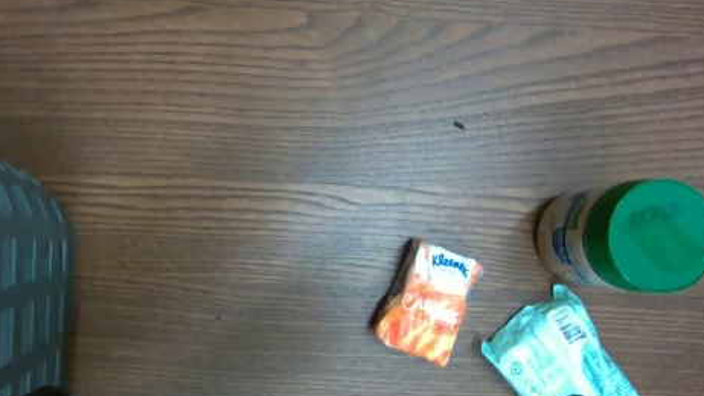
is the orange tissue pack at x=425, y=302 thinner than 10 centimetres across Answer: Yes.
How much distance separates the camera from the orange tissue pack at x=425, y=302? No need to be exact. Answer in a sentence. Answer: The picture puts the orange tissue pack at x=425, y=302 at a depth of 33 centimetres.
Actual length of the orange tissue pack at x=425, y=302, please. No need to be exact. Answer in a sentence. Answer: The overall length of the orange tissue pack at x=425, y=302 works out to 7 centimetres.
